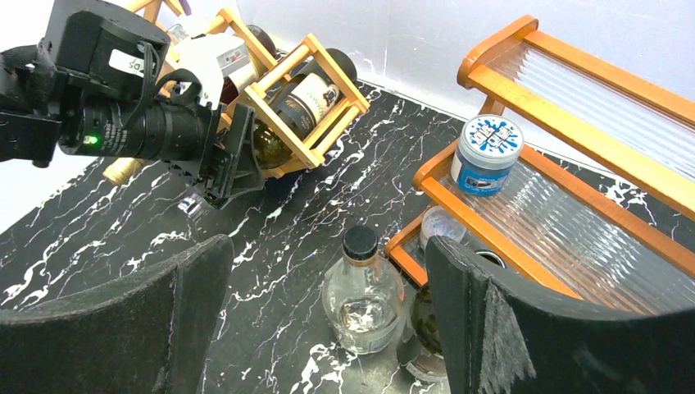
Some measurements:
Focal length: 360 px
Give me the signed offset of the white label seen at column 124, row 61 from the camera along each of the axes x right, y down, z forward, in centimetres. (-16.9, -10.4, 26.5)
